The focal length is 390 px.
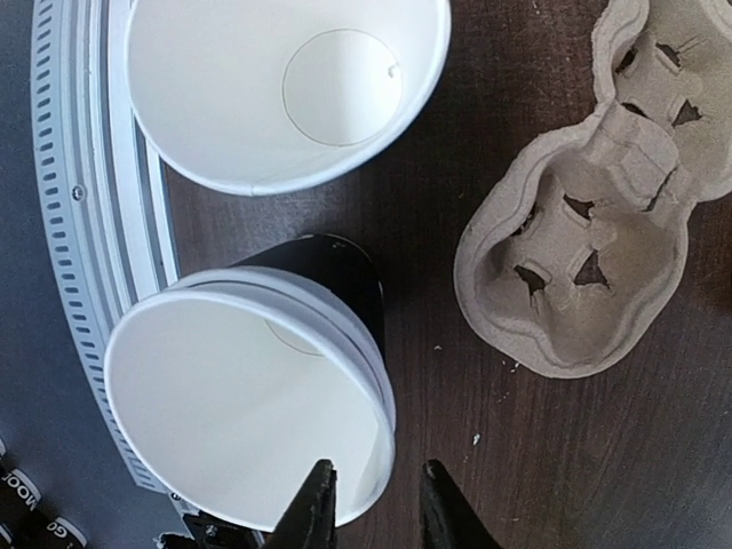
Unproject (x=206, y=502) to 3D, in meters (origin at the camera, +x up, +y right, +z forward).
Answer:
(-0.080, -0.057, 0.110)

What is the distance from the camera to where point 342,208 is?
0.20 metres

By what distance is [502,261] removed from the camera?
0.640ft

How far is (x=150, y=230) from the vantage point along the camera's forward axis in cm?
21.6

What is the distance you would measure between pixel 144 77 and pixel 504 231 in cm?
14.2

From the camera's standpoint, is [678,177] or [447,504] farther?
[678,177]

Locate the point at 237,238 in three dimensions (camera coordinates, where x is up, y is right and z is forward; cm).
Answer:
(1.9, -7.6, 21.1)

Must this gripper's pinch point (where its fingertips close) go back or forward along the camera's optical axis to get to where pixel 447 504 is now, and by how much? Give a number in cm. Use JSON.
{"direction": "back", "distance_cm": 2.3}

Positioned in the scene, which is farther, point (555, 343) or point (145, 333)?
point (555, 343)

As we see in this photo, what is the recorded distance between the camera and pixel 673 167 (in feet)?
0.43

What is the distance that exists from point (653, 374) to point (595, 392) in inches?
1.83

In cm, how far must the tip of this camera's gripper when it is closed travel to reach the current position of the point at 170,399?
7.6

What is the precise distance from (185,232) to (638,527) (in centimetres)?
46.2

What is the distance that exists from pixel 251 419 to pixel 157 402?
43 mm

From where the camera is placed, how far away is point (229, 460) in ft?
0.41

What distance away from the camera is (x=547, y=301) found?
19.4 centimetres

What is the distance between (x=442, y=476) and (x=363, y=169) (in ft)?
0.49

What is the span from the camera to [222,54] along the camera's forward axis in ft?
0.40

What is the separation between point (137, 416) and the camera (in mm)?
104

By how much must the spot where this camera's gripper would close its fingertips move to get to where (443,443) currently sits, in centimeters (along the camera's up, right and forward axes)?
(-6.0, 4.6, 14.7)

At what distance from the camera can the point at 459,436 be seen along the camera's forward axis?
0.24 m

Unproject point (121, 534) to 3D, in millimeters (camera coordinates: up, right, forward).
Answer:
(-341, -324, 350)

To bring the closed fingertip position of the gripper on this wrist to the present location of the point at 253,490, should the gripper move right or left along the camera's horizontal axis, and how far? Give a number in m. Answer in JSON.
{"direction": "left", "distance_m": 0.044}

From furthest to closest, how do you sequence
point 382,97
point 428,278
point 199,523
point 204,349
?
point 199,523
point 428,278
point 382,97
point 204,349

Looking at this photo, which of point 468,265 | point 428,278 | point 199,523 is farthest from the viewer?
point 199,523

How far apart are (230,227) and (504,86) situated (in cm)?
16.6

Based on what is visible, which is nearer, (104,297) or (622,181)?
(622,181)
